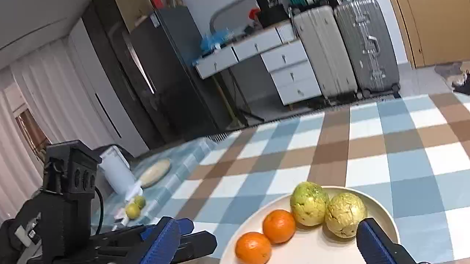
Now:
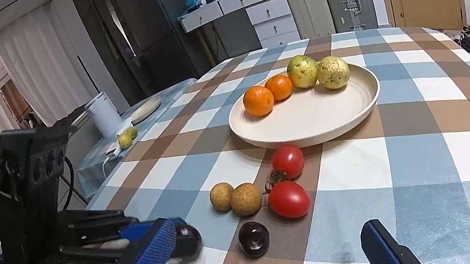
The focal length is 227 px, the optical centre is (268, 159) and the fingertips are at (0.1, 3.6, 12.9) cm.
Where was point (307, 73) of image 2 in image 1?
[313, 214]
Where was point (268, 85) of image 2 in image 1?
[265, 227]
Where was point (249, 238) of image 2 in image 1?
out of view
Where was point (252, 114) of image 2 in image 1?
out of view
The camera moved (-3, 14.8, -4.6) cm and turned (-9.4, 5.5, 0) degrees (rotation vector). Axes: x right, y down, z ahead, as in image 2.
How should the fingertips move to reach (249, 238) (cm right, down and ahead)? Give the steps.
In image 1: out of view, so can't triangulate
Estimated depth ~ 16.4 cm
Right of the camera ~ -1.5 cm
Down from the camera ~ 6.0 cm
Offset = (right, down, depth) - fingertips = (-1.5, 6.0, 16.4) - (0.1, 3.6, 12.9) = (-1.6, 2.4, 3.5) cm
Between the fingers? no
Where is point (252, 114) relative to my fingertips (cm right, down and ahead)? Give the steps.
In image 1: out of view, so can't triangulate
Estimated depth ~ 31.1 cm
Right of the camera ~ -2.2 cm
Down from the camera ~ -6.4 cm
Offset = (right, down, depth) - fingertips = (-2.2, -6.4, 31.1) - (0.1, 3.6, 12.9) = (-2.3, -10.0, 18.2) cm
Between the fingers? no
